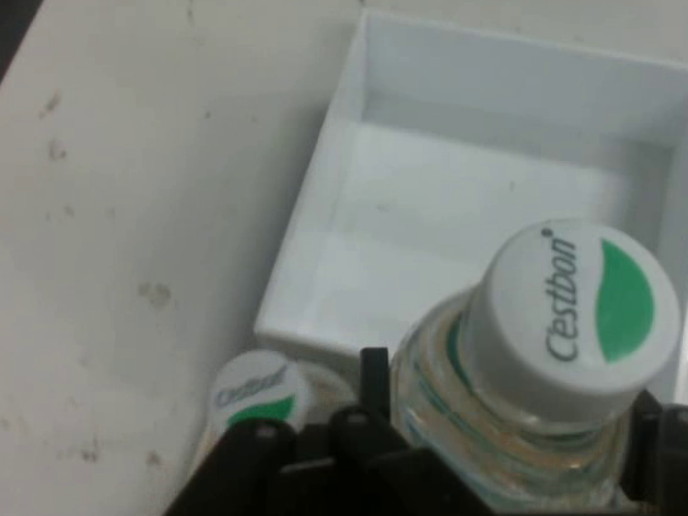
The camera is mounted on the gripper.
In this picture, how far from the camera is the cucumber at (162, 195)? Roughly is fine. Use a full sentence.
I can't find the cucumber in this picture.
Could you estimate how far the point at (184, 209) is from the camera? Roughly is fine. Use a full sentence.
The point at (184, 209) has a depth from the camera of 48 centimeters.
Between the point at (89, 479) and the point at (427, 478), which is at greater depth? Use a full sentence.
Comparing the point at (89, 479) with the point at (427, 478), the object at greater depth is the point at (89, 479).
box visible? Write 1 for yes and 0 for no.
1
